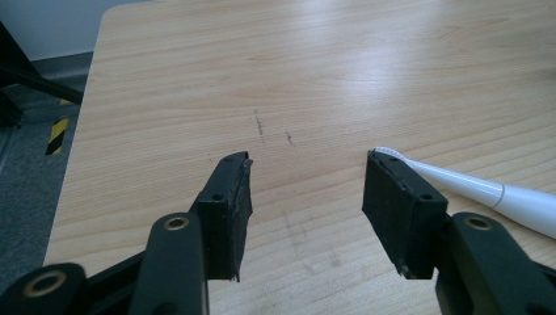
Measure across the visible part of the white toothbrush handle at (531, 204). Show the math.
Physical size ≈ 2.1 cm
Edges: (523, 224), (537, 191)
Size in the image = sqrt((537 - 523)^2 + (224 - 191)^2) = 36 px
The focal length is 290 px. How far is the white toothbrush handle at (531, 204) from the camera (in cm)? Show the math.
Depth = focal length * physical size / size in the image = 290 * 2.1 / 36 = 16.9 cm
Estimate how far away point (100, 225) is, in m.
0.184
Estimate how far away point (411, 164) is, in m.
0.197
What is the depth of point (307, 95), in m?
0.261
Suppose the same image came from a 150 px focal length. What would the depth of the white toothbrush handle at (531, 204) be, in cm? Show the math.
Depth = focal length * physical size / size in the image = 150 * 2.1 / 36 = 8.8 cm
